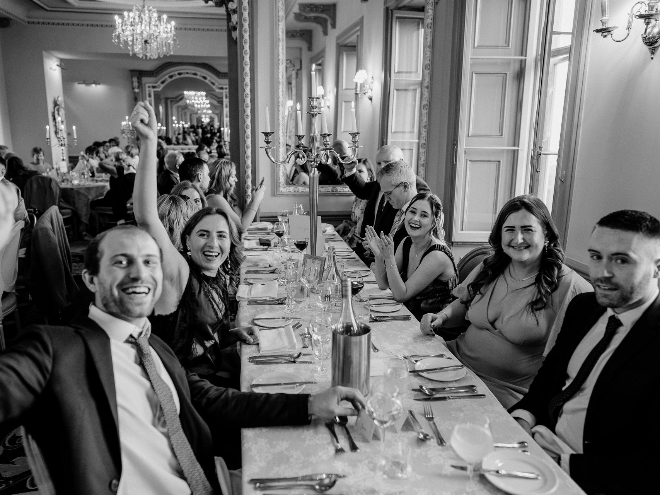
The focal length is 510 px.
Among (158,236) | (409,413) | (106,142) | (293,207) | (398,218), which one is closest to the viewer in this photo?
(409,413)

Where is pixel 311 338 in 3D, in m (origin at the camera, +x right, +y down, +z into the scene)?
(-0.07, 0.32, 1.81)

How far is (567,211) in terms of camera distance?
3.26 meters

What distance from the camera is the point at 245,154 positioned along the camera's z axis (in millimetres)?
5024

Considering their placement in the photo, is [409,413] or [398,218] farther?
[398,218]

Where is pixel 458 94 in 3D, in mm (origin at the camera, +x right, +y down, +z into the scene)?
(1054, -1256, 4152)

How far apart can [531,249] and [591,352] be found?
57cm

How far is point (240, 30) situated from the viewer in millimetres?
4790

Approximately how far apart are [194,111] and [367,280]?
12.5m

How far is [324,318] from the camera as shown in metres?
1.81

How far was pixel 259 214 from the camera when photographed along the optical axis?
519 cm

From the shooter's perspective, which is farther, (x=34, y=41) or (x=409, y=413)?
(x=34, y=41)

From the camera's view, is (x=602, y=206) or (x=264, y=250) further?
(x=264, y=250)

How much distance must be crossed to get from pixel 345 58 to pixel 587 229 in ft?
11.4

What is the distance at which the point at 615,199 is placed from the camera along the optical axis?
2885 mm

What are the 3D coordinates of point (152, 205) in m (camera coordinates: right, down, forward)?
(-0.61, -0.15, 1.74)

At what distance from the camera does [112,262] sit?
119 centimetres

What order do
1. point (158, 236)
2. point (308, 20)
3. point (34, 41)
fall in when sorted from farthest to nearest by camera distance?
point (34, 41)
point (308, 20)
point (158, 236)

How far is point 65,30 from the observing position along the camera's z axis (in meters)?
9.59

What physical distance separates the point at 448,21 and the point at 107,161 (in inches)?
258

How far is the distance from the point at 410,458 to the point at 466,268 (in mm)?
1694

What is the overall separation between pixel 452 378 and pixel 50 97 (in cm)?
1115

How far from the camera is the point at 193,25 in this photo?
9881 millimetres
